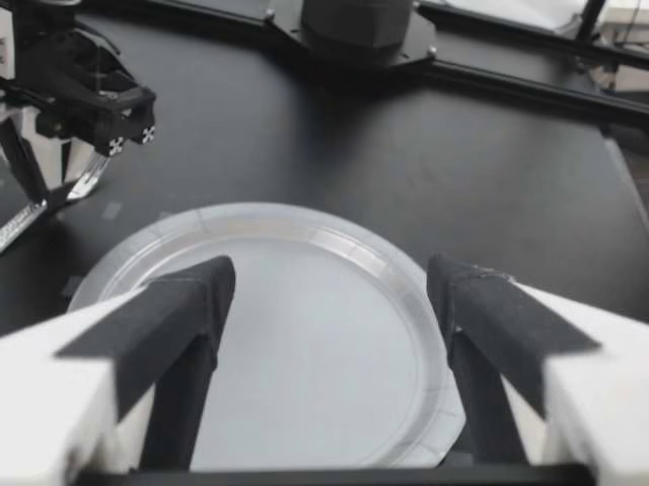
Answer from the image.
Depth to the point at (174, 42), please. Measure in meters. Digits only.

0.708

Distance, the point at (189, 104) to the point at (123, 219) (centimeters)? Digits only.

17.6

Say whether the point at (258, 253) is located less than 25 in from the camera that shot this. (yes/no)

yes

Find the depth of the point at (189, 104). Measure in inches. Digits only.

24.5

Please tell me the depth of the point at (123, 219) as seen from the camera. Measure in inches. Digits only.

19.3

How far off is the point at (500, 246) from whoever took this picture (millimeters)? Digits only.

551

